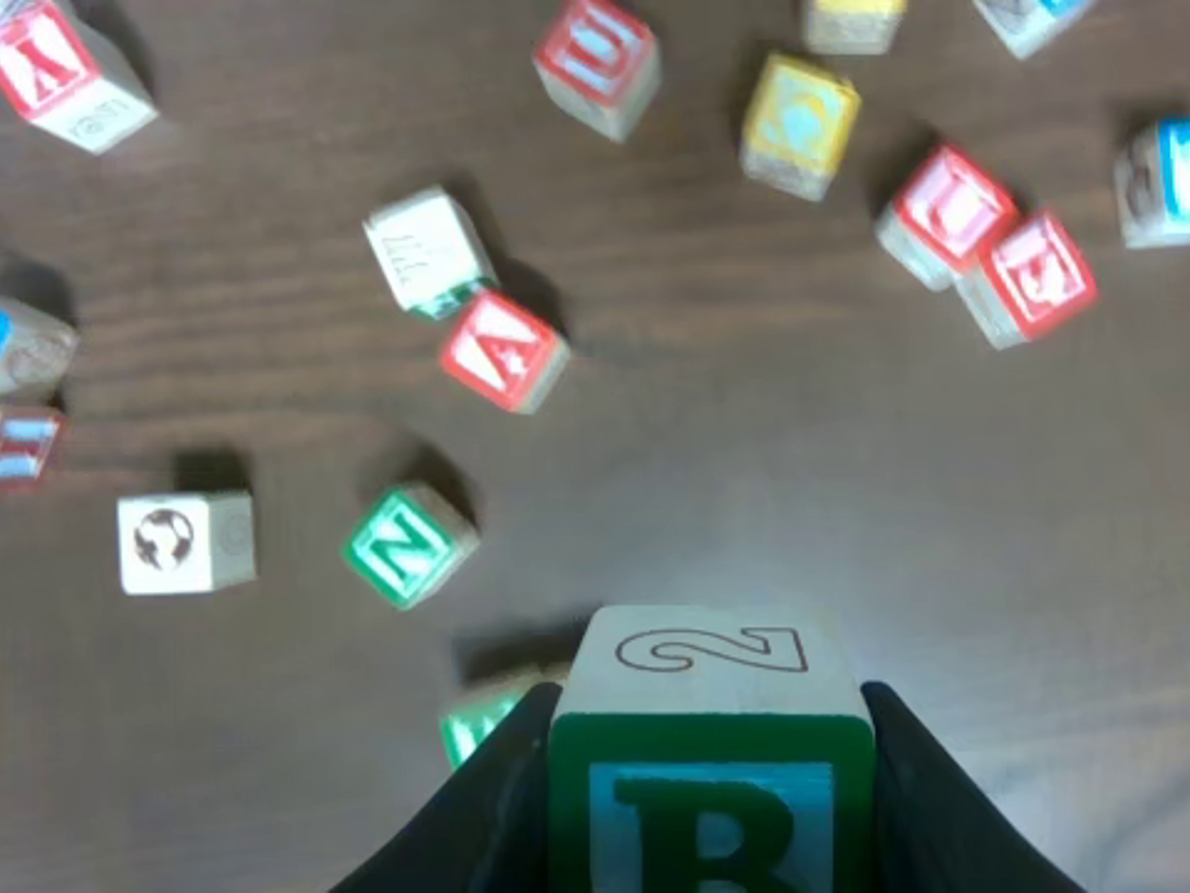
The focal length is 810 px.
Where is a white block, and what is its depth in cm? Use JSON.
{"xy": [184, 532], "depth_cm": 26.5}
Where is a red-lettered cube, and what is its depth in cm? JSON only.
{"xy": [504, 355], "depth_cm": 26.5}
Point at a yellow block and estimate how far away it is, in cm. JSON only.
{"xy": [806, 100], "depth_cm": 26.3}
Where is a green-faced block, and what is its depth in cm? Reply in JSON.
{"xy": [715, 740], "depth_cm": 7.3}
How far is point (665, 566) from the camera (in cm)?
29.6
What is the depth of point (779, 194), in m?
0.29
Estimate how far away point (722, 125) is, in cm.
29.5
